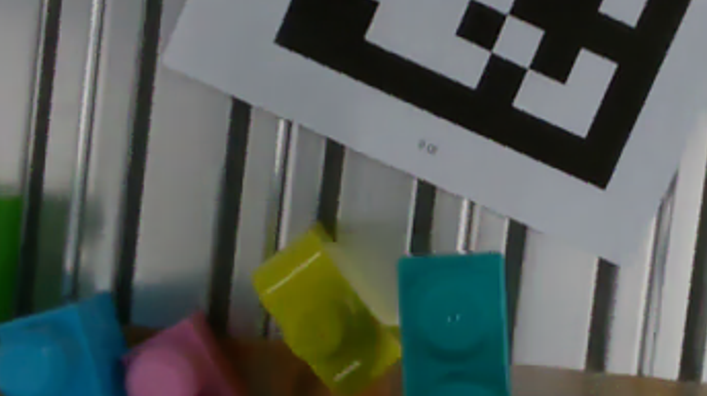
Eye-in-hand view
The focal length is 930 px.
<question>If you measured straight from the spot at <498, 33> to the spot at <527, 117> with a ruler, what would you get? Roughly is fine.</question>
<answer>4 centimetres</answer>
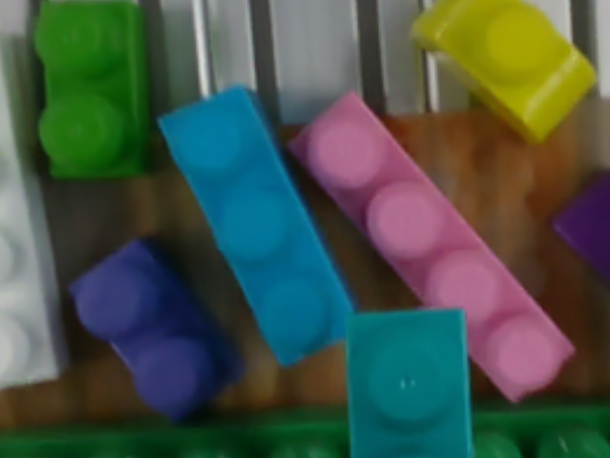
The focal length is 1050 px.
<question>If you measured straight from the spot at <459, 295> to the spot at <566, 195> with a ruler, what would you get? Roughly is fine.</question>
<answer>7 centimetres</answer>
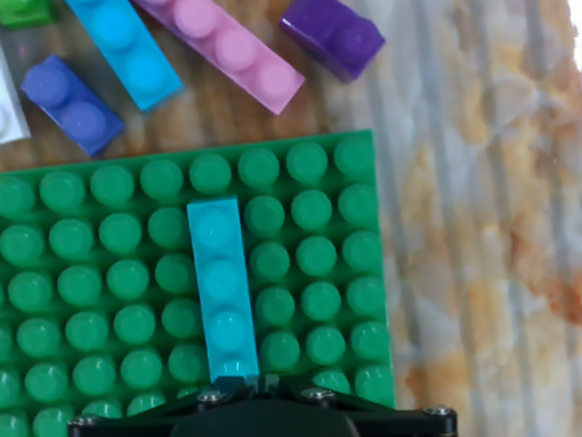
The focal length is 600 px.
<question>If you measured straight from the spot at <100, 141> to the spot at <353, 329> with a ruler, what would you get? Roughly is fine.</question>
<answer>21 centimetres</answer>
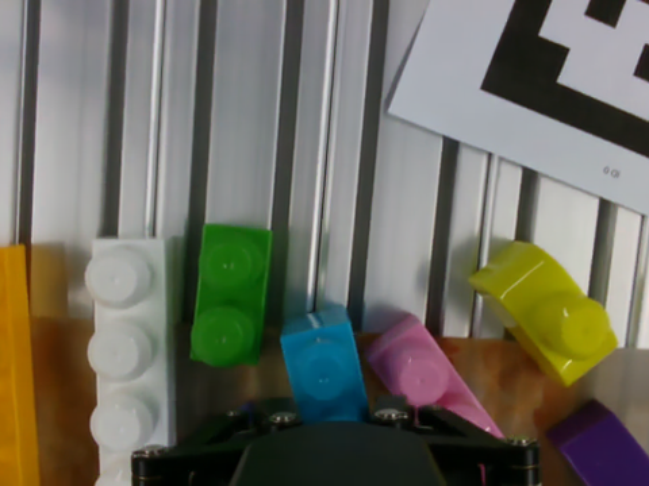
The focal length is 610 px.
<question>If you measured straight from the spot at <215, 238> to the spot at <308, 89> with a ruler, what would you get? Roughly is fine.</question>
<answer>9 centimetres</answer>
